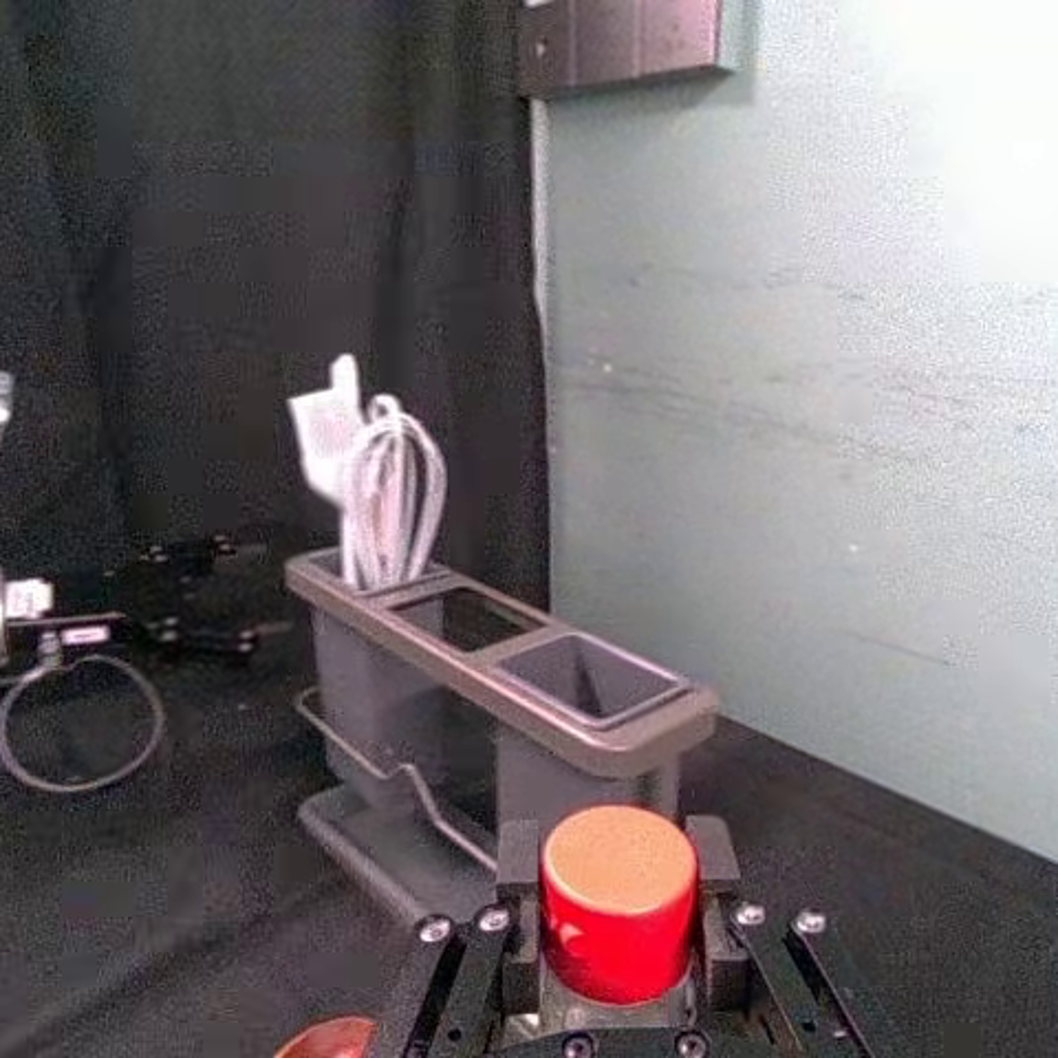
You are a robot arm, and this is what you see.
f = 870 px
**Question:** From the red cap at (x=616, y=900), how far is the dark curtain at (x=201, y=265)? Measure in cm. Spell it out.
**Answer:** Eighty-nine centimetres.

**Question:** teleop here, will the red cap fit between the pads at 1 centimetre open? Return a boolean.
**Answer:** False

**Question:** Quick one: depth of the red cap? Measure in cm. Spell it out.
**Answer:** Thirteen centimetres.

